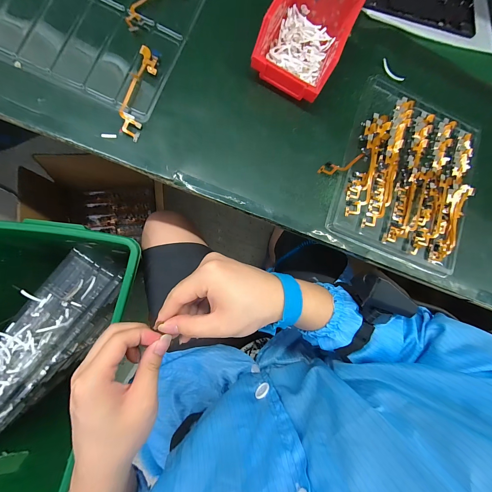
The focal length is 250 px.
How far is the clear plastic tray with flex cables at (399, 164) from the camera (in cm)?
39.1
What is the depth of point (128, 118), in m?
0.32
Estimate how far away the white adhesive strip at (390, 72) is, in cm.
41.3
